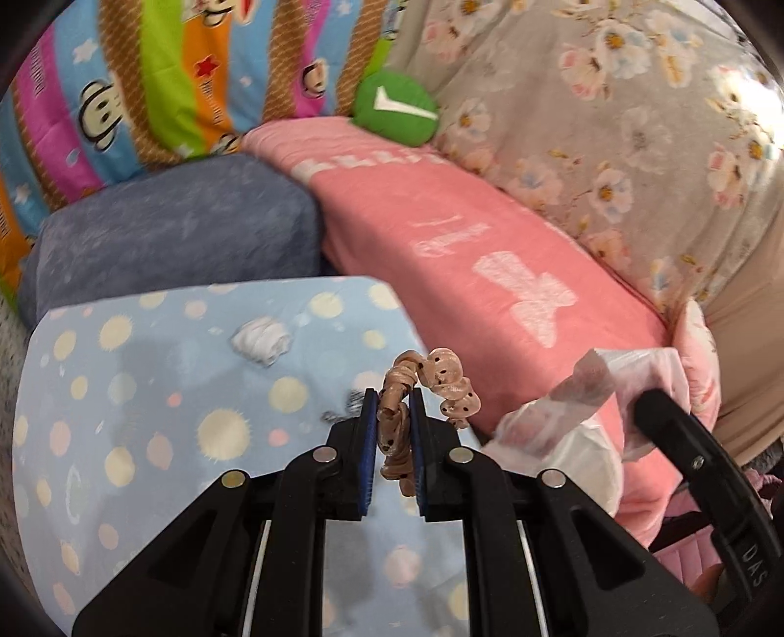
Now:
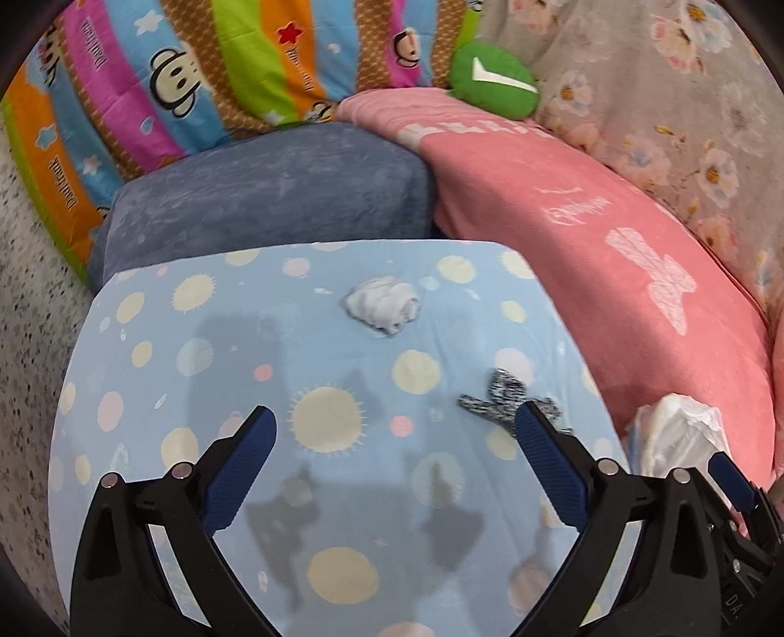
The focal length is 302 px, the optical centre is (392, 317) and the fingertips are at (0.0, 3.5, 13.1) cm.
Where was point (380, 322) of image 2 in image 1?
[258, 356]
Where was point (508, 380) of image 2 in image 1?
[362, 399]
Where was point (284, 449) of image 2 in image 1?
[194, 460]
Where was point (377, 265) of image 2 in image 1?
[260, 305]
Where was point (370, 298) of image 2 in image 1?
[250, 337]
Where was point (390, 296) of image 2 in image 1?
[265, 335]
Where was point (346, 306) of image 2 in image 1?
[232, 344]
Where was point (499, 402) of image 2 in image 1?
[355, 416]
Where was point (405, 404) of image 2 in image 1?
[280, 421]
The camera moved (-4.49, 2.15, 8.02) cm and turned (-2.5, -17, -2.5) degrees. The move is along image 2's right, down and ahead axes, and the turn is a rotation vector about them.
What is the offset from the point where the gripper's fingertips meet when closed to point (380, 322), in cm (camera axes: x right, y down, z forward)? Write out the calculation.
Same point in image 1: (258, 356)
Lens distortion: too large to triangulate
Estimated depth ≈ 28.6 cm
Right of the camera = (x - centre x) * depth / focal length = (380 - 392) * 28.6 / 302 = -1.1 cm
Down from the camera = (y - centre y) * depth / focal length = (322 - 317) * 28.6 / 302 = 0.5 cm
From the fingertips = (right, down, depth) - fingertips = (-1.1, 0.5, 28.6) - (0.0, 3.5, 13.1) = (-1.1, -3.0, 15.5) cm
Between the fingers? no
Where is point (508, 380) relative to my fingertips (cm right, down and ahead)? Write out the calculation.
Same point in image 1: (362, 399)
Lens distortion: too large to triangulate
Estimated depth ≈ 26.6 cm
Right of the camera ≈ 10.9 cm
Down from the camera ≈ 6.0 cm
From the fingertips = (right, down, depth) - fingertips = (10.9, 6.0, 26.6) - (0.0, 3.5, 13.1) = (10.9, 2.5, 13.5) cm
Between the fingers? no
